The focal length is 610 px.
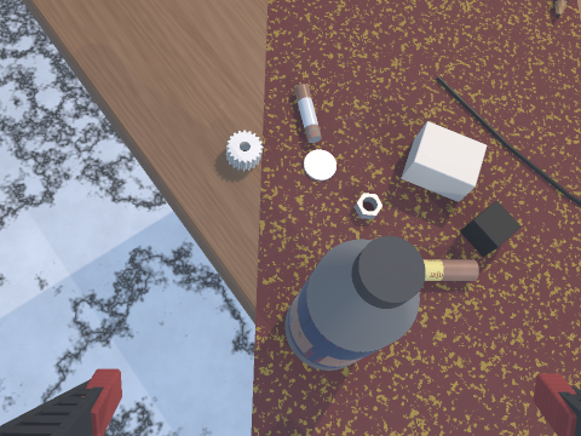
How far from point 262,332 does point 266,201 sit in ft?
0.298

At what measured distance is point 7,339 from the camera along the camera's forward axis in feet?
3.276

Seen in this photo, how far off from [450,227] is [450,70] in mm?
132

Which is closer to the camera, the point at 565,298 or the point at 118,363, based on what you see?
the point at 565,298

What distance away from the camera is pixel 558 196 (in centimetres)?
46.0

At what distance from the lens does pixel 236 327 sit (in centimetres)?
105.7

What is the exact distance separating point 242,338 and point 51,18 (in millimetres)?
703

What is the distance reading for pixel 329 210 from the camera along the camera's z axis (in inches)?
16.96

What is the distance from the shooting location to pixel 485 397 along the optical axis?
1.315 feet

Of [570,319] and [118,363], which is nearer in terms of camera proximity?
[570,319]

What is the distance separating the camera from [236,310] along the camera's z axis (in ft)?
3.501

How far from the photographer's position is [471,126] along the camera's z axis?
47.1cm

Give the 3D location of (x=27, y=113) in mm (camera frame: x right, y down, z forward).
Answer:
(-491, -195, 1138)

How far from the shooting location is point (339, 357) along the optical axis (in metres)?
0.337

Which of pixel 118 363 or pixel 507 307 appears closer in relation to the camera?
pixel 507 307

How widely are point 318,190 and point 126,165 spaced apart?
771 millimetres

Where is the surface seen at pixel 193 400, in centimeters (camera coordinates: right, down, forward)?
(-16.0, 30.0, 100.7)
